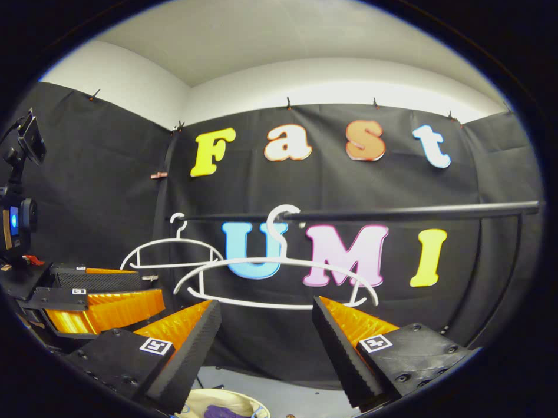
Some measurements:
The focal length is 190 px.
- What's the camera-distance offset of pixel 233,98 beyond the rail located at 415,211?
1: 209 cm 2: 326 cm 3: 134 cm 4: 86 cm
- 3: 134 cm
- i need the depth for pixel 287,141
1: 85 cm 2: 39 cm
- 1: 85 cm
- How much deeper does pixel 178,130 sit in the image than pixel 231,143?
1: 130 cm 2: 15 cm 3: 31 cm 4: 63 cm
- 2: 15 cm
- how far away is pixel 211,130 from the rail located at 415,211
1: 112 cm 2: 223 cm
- 1: 112 cm
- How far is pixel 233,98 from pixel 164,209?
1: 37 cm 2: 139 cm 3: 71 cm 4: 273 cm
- 2: 139 cm
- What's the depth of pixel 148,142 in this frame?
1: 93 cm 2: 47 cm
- 1: 93 cm
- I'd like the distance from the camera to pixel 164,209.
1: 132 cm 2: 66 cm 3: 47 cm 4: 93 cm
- 4: 93 cm
